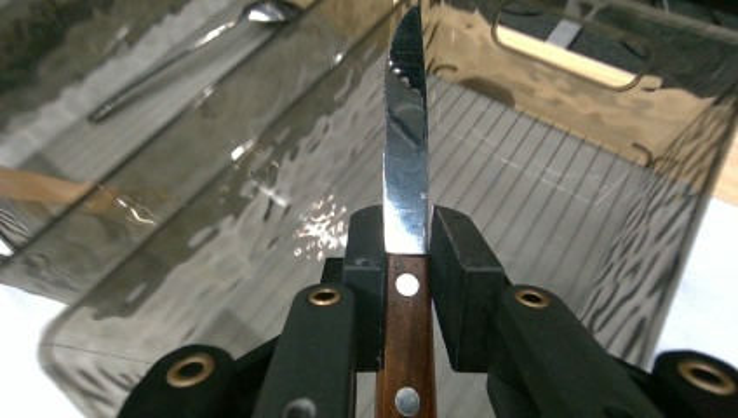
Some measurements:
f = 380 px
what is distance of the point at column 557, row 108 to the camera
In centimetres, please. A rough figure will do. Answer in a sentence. Along the camera's viewing axis, the point at column 557, row 108 is 23 centimetres out.
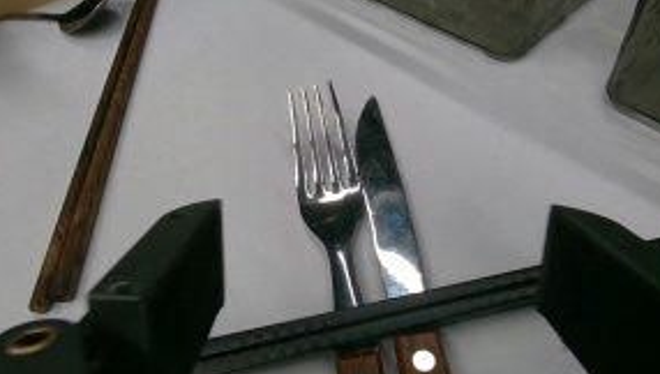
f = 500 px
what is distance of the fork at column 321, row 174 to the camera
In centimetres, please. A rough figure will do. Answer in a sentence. Along the camera's viewing axis, the fork at column 321, row 174 is 19 centimetres out.
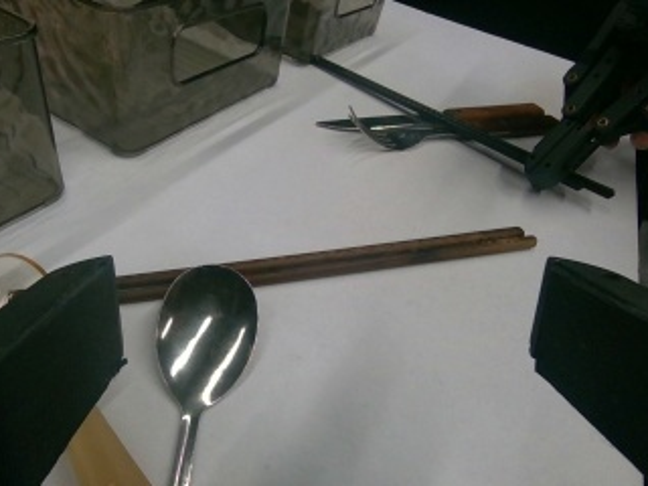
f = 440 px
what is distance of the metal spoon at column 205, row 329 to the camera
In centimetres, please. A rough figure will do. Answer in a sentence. Along the camera's viewing axis, the metal spoon at column 205, row 329 is 15 centimetres out.
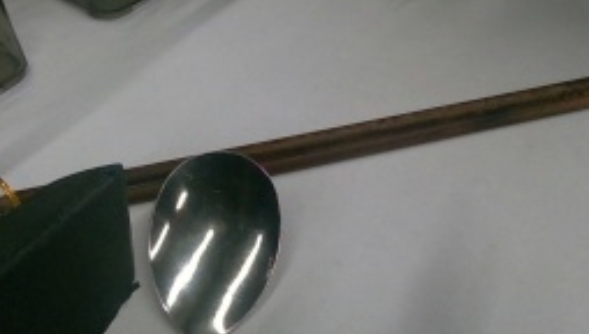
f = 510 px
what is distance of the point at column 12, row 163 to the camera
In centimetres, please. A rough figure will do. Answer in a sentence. Along the camera's viewing axis, the point at column 12, row 163 is 17 centimetres out.
